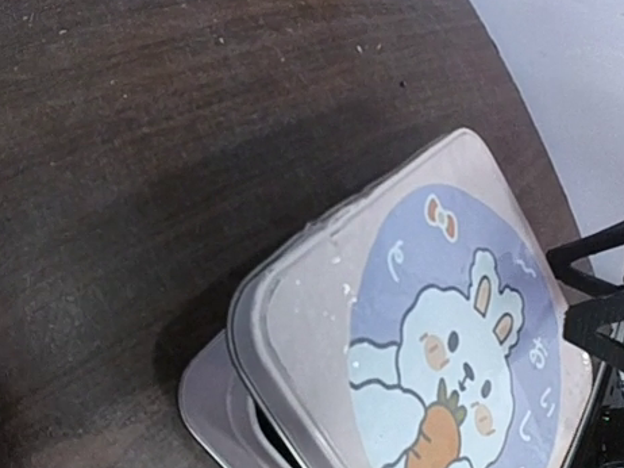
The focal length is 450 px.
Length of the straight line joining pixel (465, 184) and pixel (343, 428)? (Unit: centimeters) Around 13.2 centimeters.
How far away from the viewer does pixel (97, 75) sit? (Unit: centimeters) I'd say 17.4 centimeters.
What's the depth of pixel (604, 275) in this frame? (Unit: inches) It's about 20.5 inches away.
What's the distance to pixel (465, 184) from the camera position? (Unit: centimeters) About 20.8 centimeters from the camera.
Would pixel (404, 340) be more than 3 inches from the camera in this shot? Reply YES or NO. YES.
